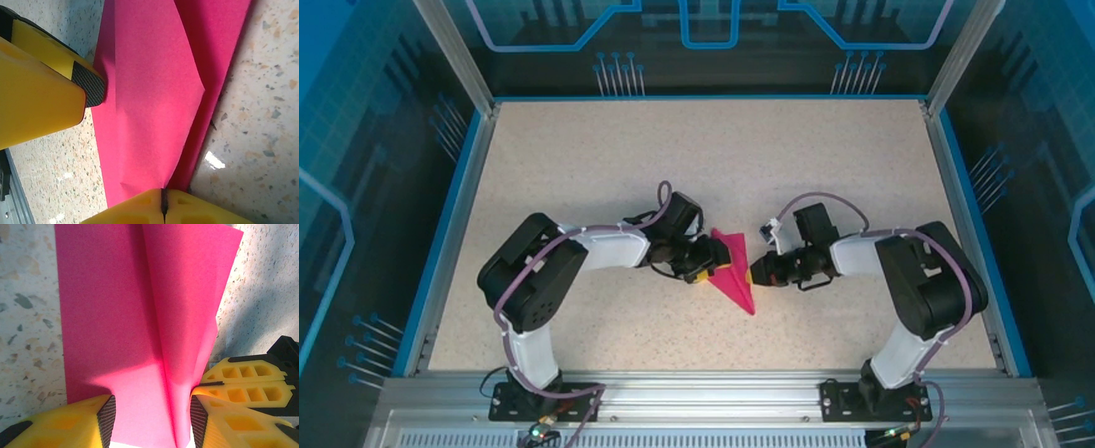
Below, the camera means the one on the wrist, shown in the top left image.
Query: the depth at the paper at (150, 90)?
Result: 0.090 m
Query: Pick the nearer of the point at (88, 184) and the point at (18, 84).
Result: the point at (18, 84)
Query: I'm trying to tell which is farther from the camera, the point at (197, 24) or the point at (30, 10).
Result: the point at (30, 10)
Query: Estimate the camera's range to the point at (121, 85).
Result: 0.100 m
